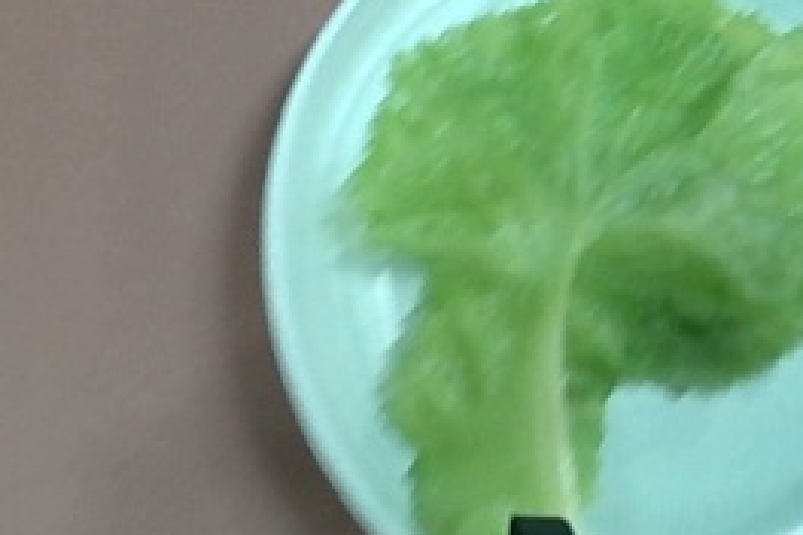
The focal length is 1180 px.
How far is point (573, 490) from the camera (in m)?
0.259
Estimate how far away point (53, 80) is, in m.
0.302
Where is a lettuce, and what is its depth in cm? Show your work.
Pixel: (631, 183)
Opposite edges: (451, 32), (707, 391)
Apparent size = √((707 - 451)² + (391 - 32)²) = 441 px
Actual size ≈ 10.5 cm
Distance = focal length × actual size / apparent size = 1180 × 10.5 / 441 = 28.1 cm
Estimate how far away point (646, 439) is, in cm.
27.4
